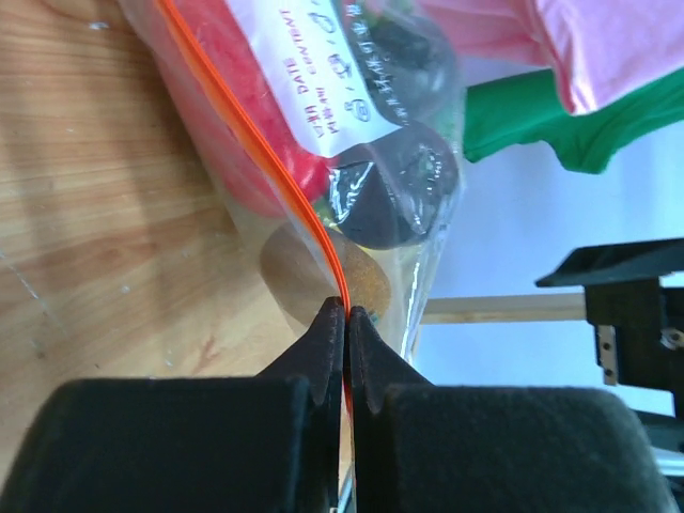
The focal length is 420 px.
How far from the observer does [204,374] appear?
0.679 feet

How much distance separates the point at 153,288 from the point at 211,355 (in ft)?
0.171

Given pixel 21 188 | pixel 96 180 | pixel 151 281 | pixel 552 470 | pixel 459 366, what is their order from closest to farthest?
pixel 552 470 < pixel 21 188 < pixel 96 180 < pixel 151 281 < pixel 459 366

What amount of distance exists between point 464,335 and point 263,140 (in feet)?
2.394

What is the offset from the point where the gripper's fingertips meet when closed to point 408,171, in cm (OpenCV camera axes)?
(2.8, -5.8, 3.8)

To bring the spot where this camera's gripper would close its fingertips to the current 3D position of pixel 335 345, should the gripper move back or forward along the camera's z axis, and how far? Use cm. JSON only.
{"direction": "back", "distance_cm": 4.8}

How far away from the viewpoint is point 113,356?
0.513ft

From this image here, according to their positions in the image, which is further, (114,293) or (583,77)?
(583,77)

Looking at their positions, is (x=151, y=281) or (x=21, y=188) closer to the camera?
(x=21, y=188)

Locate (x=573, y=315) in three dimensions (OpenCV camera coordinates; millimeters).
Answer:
(265, 66, 489)

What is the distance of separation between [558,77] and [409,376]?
27.1 cm

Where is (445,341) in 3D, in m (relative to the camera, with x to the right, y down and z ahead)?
(0.187, 0.157, 0.810)

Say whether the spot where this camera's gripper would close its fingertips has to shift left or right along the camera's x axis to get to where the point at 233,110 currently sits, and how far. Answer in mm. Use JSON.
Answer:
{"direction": "left", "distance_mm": 36}

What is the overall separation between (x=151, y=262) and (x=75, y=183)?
4.4 centimetres

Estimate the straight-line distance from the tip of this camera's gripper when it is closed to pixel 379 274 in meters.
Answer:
0.037

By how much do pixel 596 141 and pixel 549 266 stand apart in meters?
0.308

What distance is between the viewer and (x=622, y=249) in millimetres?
284

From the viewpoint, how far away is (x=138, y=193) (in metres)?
0.174

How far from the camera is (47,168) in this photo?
0.137m

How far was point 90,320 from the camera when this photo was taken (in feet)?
0.485

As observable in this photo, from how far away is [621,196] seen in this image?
651mm

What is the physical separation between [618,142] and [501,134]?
0.139 meters

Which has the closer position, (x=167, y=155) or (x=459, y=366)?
(x=167, y=155)

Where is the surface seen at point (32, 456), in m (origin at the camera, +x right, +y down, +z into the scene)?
(-0.024, 0.015, 0.031)

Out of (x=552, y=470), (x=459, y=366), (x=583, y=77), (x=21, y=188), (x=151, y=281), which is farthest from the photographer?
(x=459, y=366)

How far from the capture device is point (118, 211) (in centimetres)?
16.3

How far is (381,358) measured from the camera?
9.4cm
